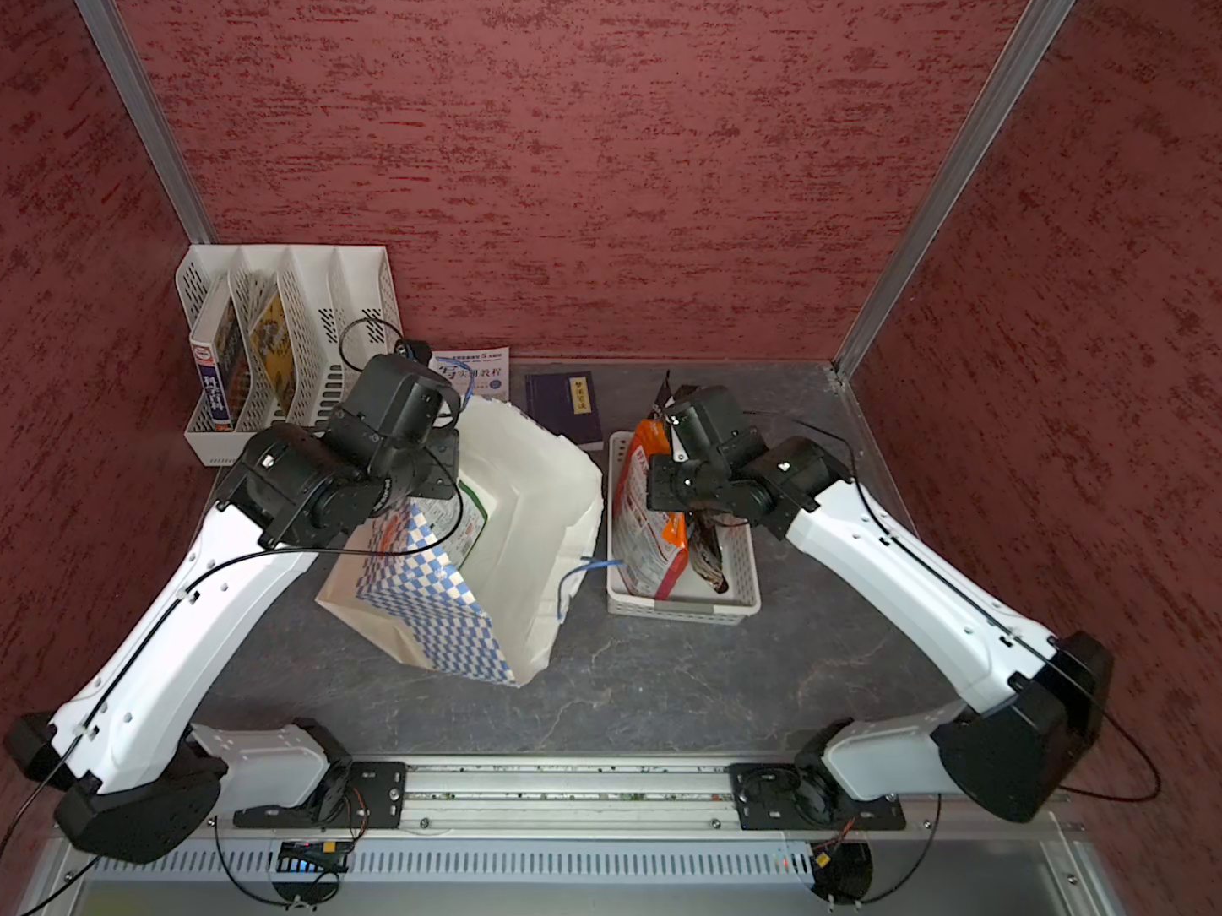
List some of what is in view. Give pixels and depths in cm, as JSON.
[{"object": "yellow magazine in rack", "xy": [270, 333], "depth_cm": 100.0}, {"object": "blue white book in rack", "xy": [215, 392], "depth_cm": 98.9}]
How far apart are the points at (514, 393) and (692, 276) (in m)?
0.39
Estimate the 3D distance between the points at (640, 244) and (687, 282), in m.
0.13
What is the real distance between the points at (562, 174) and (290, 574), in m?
0.76
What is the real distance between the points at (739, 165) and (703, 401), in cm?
54.7
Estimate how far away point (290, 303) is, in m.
1.03
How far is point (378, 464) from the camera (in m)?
0.45
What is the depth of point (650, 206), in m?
1.00
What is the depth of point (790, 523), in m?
0.52
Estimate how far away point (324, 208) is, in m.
1.01
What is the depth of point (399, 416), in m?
0.46
